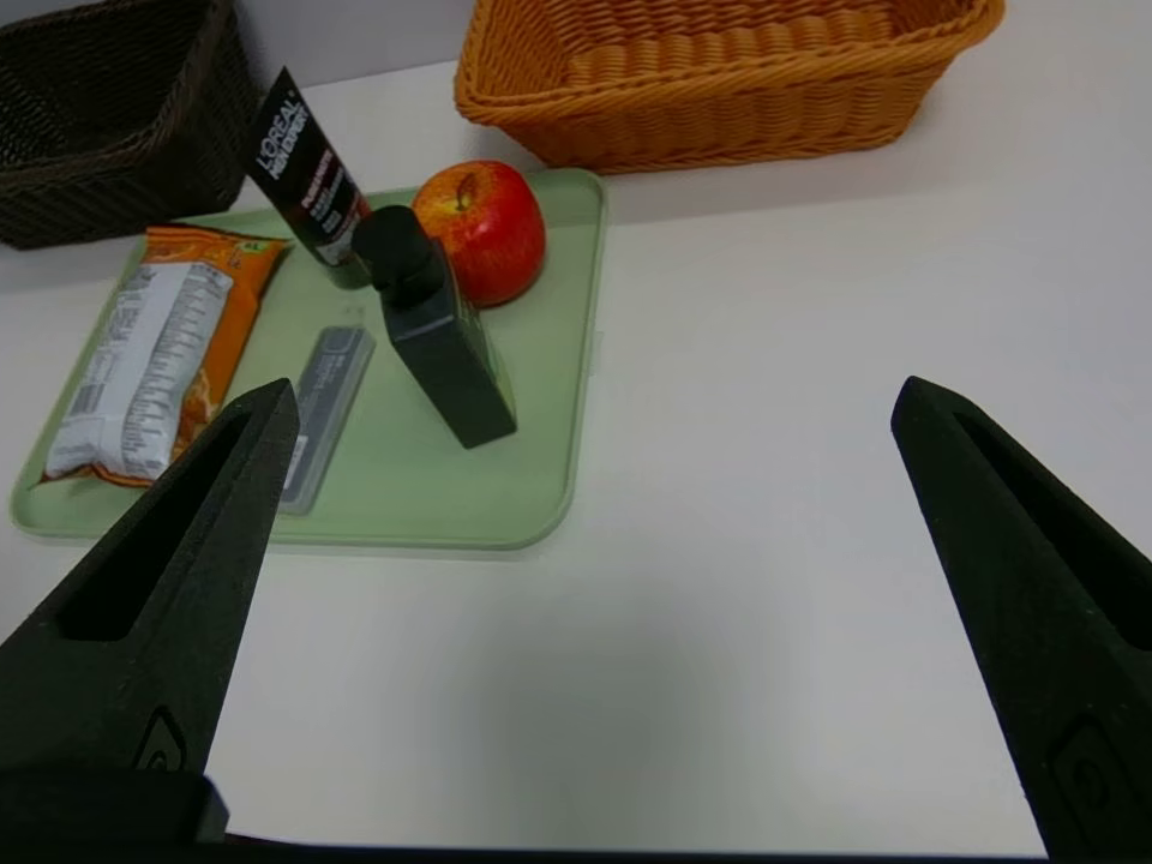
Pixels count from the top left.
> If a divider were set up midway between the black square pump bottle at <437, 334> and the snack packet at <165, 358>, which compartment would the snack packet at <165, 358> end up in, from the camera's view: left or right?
left
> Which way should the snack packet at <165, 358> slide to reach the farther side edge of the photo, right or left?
right
